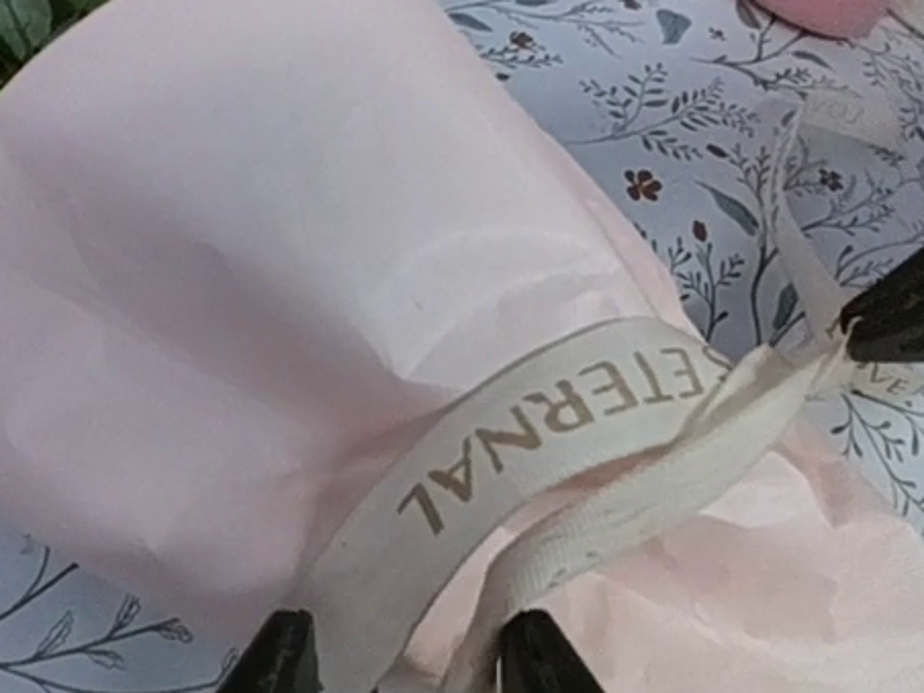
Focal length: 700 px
<question>Is the cream woven ribbon near (579, 420) inside 20 mm of the manipulator's finger tips?
(A) Yes
(B) No</question>
<answer>(B)</answer>
